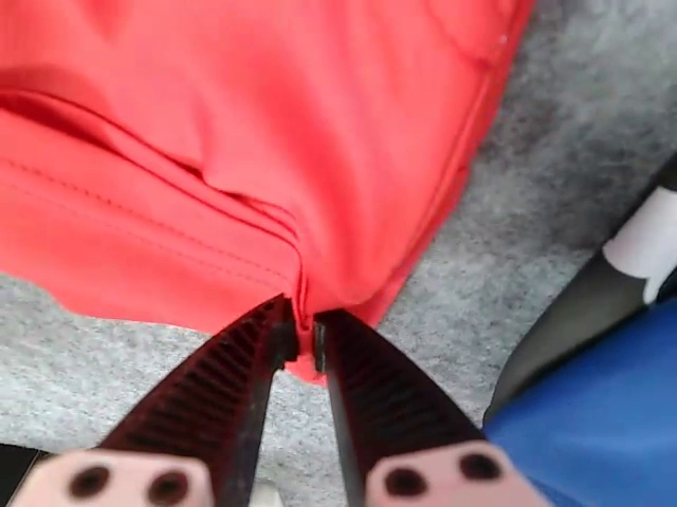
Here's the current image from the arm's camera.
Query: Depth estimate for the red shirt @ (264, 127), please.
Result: Maybe 10.9 cm.
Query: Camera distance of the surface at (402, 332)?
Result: Roughly 15.8 cm from the viewpoint.
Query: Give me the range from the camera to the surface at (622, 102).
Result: About 9.8 cm from the camera.
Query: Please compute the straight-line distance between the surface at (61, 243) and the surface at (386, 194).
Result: About 10.0 cm.
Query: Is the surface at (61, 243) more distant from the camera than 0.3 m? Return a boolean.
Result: false
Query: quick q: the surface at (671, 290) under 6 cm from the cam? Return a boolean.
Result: false
